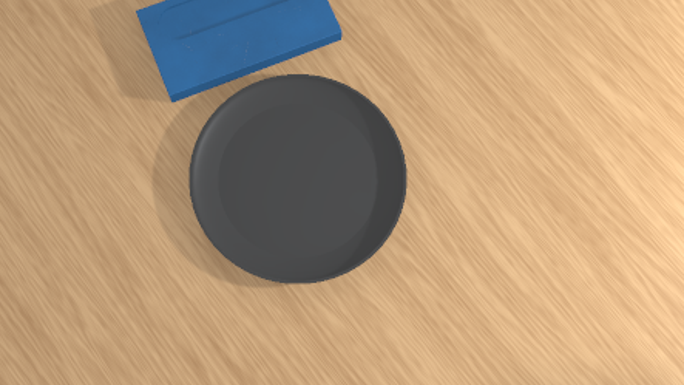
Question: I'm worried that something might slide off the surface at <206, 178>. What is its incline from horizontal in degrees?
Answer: Around 20°.

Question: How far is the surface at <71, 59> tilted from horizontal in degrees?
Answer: Around 0°.

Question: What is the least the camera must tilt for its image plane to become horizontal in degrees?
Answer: Around 15°.

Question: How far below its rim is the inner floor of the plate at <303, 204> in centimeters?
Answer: Around 1.0 centimeters.

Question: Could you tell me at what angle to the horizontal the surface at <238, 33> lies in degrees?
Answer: Around 0°.

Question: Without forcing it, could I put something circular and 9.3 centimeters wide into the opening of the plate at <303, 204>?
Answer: Yes.

